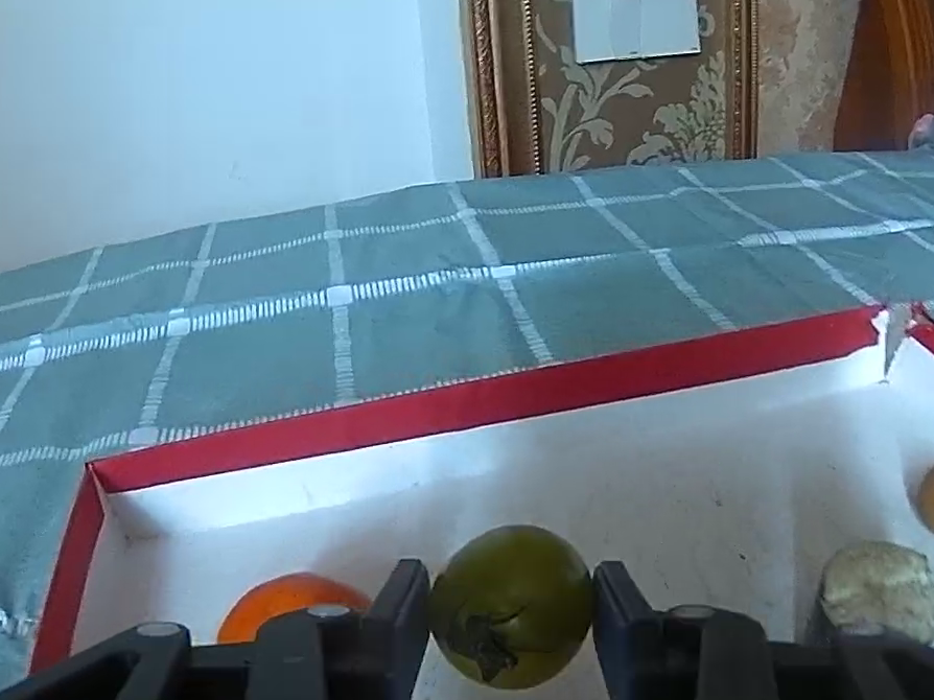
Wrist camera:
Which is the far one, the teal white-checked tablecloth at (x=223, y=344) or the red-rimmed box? teal white-checked tablecloth
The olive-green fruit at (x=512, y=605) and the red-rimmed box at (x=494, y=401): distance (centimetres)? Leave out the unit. 13.3
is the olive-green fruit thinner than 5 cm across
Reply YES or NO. YES
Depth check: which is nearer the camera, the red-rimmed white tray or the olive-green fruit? olive-green fruit
